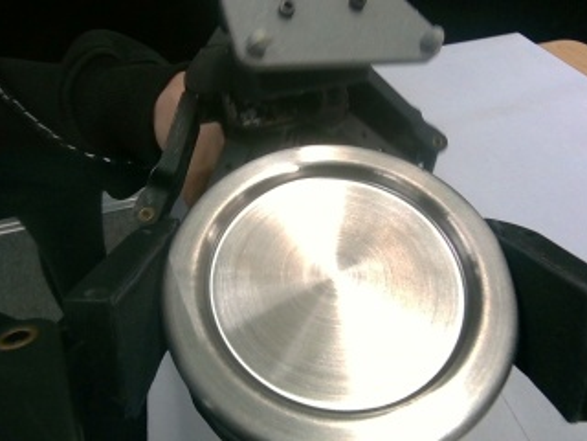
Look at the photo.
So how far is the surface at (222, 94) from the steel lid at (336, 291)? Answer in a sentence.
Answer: That's roughly 4.1 inches.
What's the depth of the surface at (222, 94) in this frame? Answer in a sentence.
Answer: It's about 5.9 inches away.
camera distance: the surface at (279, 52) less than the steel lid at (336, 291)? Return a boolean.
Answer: False
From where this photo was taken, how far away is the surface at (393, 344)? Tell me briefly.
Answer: Looks like 2.8 inches.
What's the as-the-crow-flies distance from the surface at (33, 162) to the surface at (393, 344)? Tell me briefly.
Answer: Around 11.0 inches.
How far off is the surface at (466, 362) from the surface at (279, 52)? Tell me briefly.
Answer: Somewhere around 3.4 inches.
